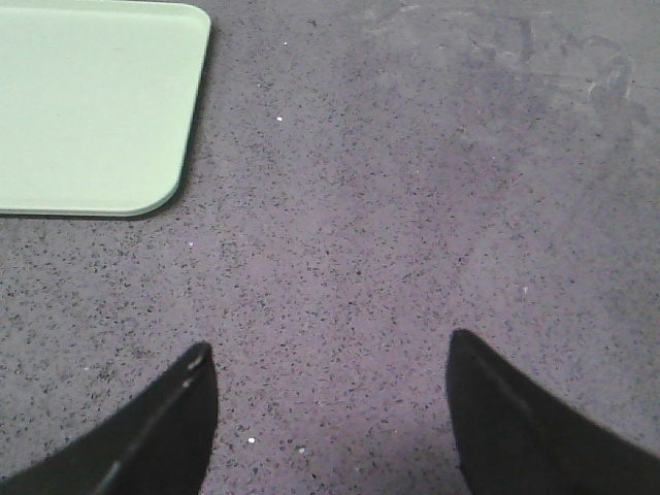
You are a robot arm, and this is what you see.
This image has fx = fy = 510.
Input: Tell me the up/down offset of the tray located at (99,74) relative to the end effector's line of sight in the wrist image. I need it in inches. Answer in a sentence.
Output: It's 1.8 inches up.
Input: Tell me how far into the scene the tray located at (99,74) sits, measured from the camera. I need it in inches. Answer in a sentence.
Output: The tray located at (99,74) sits about 17.8 inches away.
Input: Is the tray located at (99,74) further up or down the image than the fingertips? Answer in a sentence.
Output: The tray located at (99,74) is further up in the image.
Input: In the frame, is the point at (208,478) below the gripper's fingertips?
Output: Yes.
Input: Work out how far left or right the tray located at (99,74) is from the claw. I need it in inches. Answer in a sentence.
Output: It comes to 8.1 inches left.
